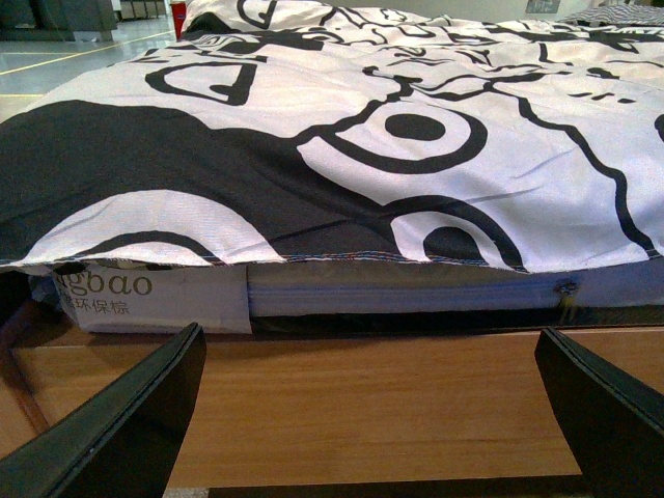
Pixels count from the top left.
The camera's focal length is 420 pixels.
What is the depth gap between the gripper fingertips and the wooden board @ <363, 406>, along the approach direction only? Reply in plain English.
To be level with the wooden board @ <363, 406>, the gripper must still advance 0.114 metres.
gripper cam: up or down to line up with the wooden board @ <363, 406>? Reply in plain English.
In the gripper's camera frame, the direction toward the wooden board @ <363, 406> is down.
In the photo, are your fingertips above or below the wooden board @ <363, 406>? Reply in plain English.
In the photo, the fingertips are above the wooden board @ <363, 406>.
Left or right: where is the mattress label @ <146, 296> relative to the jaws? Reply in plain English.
The side of the gripper that the mattress label @ <146, 296> is on is the left.
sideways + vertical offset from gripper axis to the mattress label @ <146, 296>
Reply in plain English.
The sideways and vertical offset from the gripper's axis to the mattress label @ <146, 296> is 0.115 metres left and 0.071 metres down.
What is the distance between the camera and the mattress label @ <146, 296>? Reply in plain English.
The scene depth at the mattress label @ <146, 296> is 0.238 metres.
